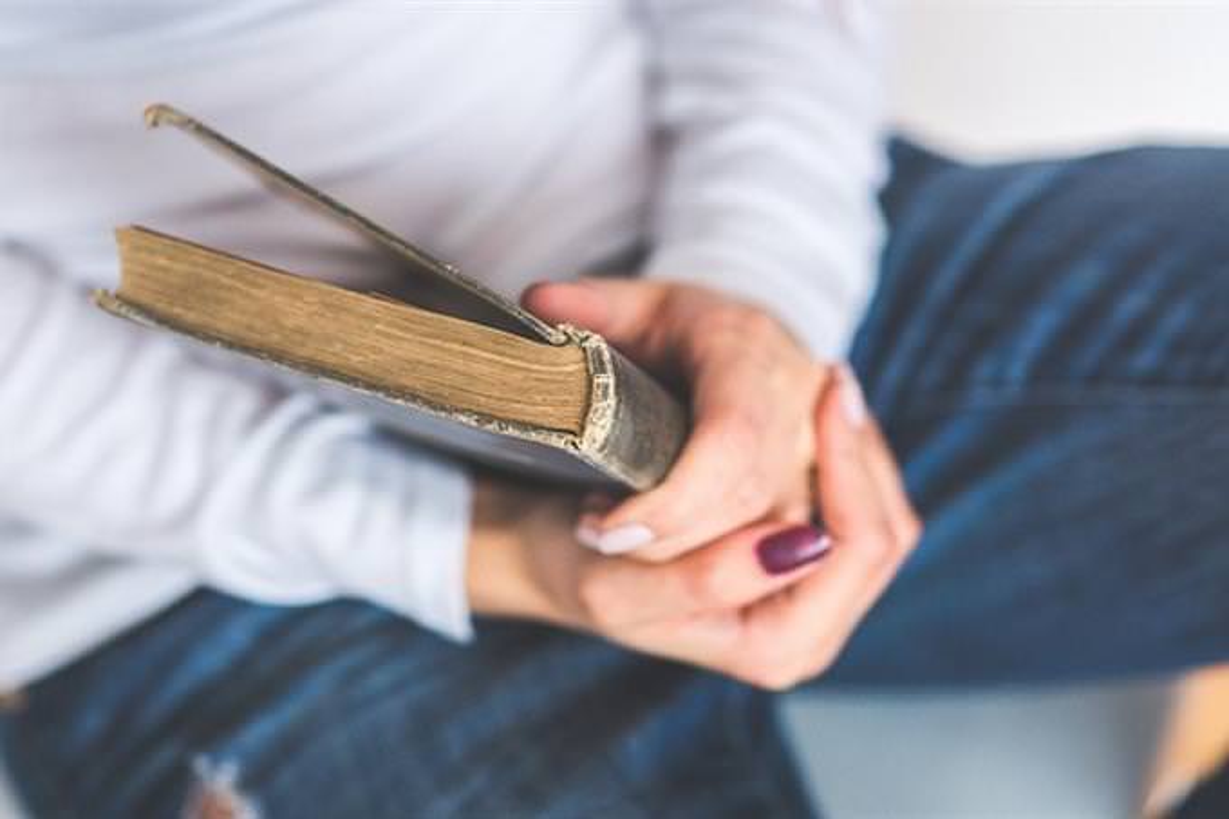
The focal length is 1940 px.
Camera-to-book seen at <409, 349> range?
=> approximately 448 mm
